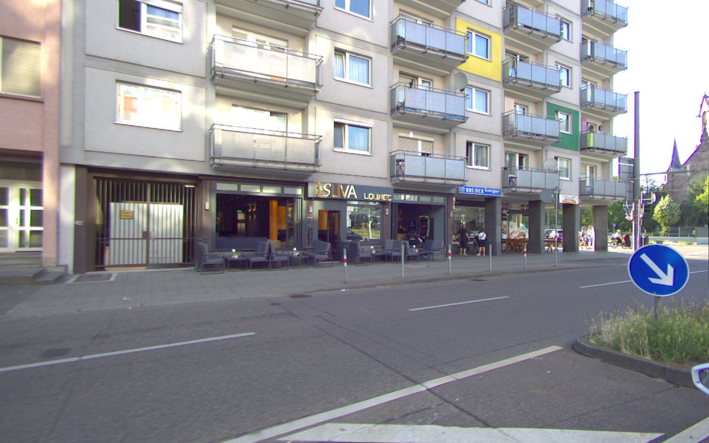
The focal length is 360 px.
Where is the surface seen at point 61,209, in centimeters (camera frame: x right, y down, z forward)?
(-866, -42, 1067)

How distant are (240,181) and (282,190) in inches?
62.2

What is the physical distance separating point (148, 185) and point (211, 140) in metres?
4.45

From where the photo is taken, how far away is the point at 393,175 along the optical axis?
15837mm

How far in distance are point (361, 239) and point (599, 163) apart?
63.9ft

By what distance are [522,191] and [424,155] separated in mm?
7884

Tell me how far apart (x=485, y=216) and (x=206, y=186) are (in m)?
14.6

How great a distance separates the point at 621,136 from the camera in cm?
2439

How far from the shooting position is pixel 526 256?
17864mm

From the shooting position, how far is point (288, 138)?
13.0 m

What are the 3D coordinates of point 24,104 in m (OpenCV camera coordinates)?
(-9.15, -3.16, 10.00)

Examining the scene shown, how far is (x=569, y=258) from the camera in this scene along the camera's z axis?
18.3 metres

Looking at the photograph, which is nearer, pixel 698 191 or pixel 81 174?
pixel 81 174

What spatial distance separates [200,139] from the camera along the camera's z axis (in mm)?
12319

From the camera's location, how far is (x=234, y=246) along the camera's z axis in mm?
13141

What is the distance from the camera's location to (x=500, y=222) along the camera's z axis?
24.3 metres

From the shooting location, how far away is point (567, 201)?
23781 millimetres

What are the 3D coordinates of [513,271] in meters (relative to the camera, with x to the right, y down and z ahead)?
(5.69, 1.67, 13.28)

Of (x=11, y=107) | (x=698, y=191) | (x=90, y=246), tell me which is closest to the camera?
(x=11, y=107)

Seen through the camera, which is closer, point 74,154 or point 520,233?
point 74,154

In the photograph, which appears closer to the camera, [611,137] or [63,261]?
[63,261]

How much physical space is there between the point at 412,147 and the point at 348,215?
15.9 ft

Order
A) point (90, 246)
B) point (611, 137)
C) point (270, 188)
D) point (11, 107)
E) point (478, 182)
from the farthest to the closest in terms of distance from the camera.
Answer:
point (611, 137), point (478, 182), point (270, 188), point (90, 246), point (11, 107)
